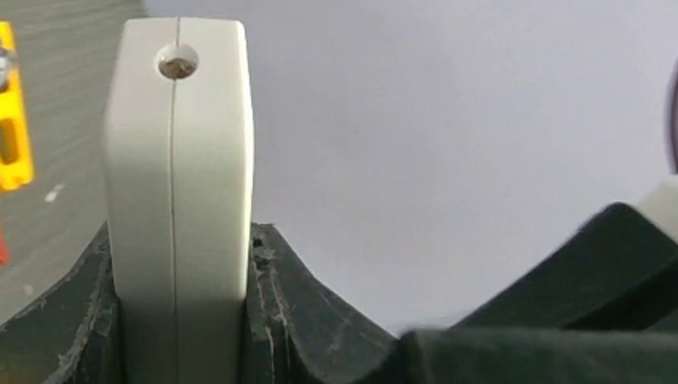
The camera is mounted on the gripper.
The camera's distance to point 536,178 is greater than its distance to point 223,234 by seventy-two centimetres.
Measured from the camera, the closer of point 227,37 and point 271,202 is point 227,37.
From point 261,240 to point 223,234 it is three centimetres.
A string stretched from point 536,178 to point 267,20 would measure thirty-five centimetres.
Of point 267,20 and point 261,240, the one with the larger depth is point 267,20.
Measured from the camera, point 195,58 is ten centimetres away.
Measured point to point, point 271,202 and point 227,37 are seventy-six centimetres apart.
